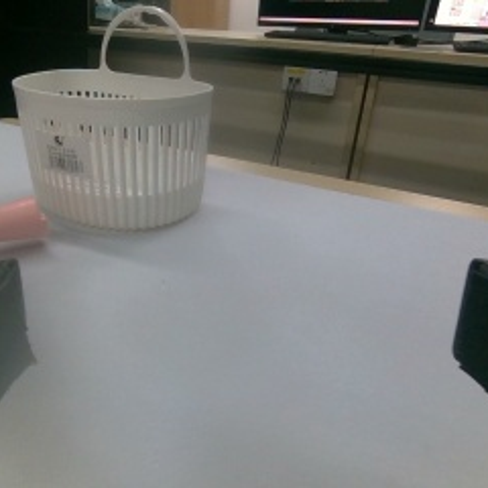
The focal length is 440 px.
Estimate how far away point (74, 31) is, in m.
1.334
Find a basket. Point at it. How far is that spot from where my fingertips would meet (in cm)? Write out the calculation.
Where the fingertips would meet: at (233, 268), depth ≈ 11.2 cm
Basket: at (114, 125), depth ≈ 29.8 cm
Ahead = object depth - fingertip depth = 29.8 - 11.2 = 18.6 cm
Right of the fingertips ≈ -6.5 cm
Down from the fingertips ≈ -8.6 cm
Total distance = √(ahead² + right² + down²) = √(18.6² + (-6.5)² + (-8.6)²) = 21.5 cm
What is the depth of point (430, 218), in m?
0.379
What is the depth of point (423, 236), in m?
0.349
